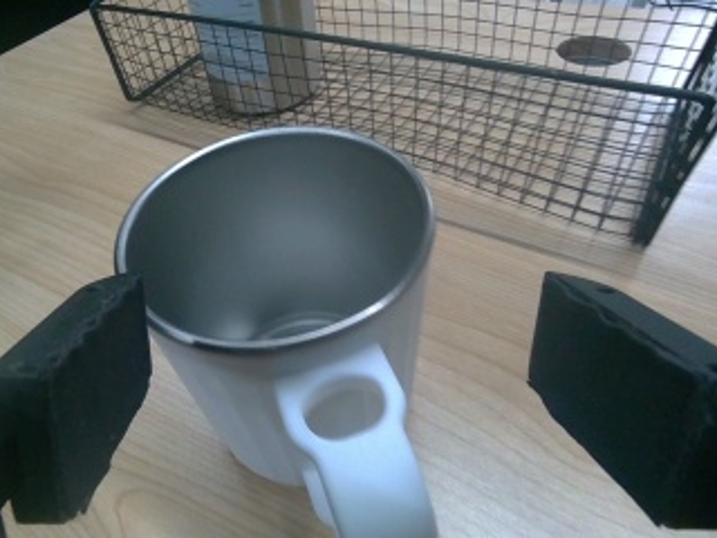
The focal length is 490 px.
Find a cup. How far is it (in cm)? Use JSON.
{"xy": [276, 236], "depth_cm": 18.9}
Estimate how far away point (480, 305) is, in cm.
22.6
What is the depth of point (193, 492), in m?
0.19
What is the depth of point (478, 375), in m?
0.20
